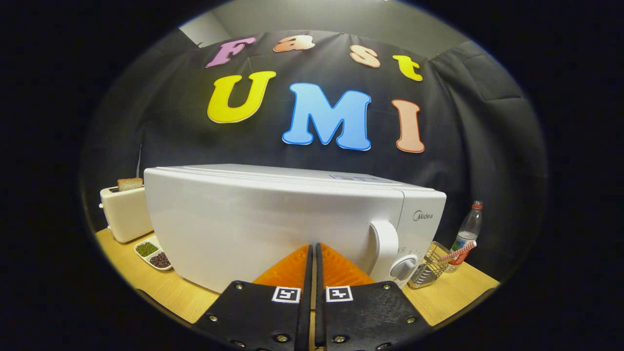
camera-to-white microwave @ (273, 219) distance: 5.1 inches
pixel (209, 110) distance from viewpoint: 20.8 inches
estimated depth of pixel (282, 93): 21.6 inches
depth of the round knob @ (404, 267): 5.5 inches
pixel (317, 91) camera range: 21.9 inches
